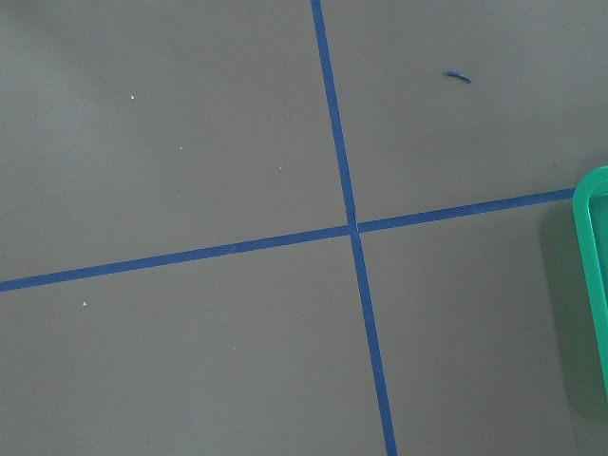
From pixel (170, 310), how far is pixel (291, 208)?
1: 161 millimetres 2: 76 millimetres 3: 712 millimetres 4: 338 millimetres
1
How far does pixel (586, 159) lie from the point of view of this shot?
1: 1501 millimetres 2: 807 millimetres 3: 433 millimetres
3
What's the depth of pixel (170, 310) in this frame?
1: 215 millimetres 2: 650 millimetres 3: 449 millimetres 4: 311 millimetres
3
Under 200 millimetres from the camera, pixel (291, 208)?
1: Yes 2: No
2
Find the distance between pixel (199, 218) and the camera.
1: 243 millimetres 2: 131 millimetres 3: 452 millimetres 4: 841 millimetres
3
How far does the camera sit from pixel (468, 327)?
1: 110 millimetres 2: 173 millimetres 3: 274 millimetres 4: 432 millimetres
4
Would you say pixel (362, 167) sits under 210 millimetres away from the camera?
1: Yes 2: No
2
